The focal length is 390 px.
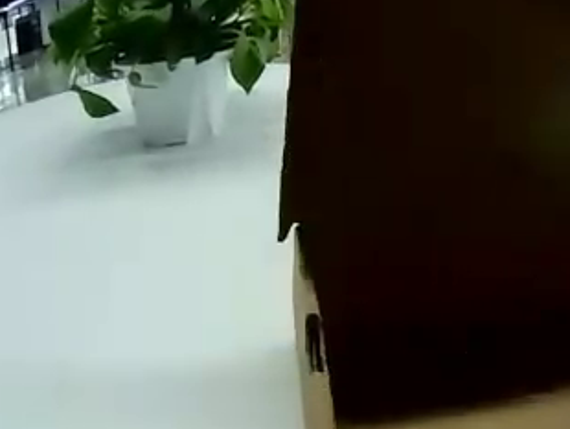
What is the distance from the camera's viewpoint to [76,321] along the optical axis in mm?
269

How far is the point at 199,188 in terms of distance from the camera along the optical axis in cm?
43.0

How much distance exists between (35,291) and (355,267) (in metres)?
0.284

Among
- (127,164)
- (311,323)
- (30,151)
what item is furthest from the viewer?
(30,151)

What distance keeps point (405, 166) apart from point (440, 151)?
0.021 meters

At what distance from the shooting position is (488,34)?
0.523 feet

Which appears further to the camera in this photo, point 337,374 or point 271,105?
point 271,105

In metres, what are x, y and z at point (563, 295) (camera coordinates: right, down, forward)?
(0.196, 0.048, 0.220)

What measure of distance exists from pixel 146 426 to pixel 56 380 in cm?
8.5

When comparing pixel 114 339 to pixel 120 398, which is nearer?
pixel 120 398

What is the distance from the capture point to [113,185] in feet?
1.486

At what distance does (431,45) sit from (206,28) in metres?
0.334

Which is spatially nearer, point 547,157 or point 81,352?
point 547,157

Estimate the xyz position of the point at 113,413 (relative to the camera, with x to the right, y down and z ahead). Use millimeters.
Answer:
(-113, 116, 203)

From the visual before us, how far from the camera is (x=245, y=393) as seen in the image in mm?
217

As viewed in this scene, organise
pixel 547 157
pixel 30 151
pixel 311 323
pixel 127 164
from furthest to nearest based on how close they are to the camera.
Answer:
pixel 30 151
pixel 127 164
pixel 547 157
pixel 311 323

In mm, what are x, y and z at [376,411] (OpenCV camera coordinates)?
(50, 110, 194)

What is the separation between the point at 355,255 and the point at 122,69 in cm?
39.5

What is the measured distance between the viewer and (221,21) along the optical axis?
0.435 metres

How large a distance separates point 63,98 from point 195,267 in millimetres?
899

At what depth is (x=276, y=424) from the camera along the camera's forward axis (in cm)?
19.9

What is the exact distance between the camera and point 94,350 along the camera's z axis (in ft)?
0.802

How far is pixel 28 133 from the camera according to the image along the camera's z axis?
2.304 feet
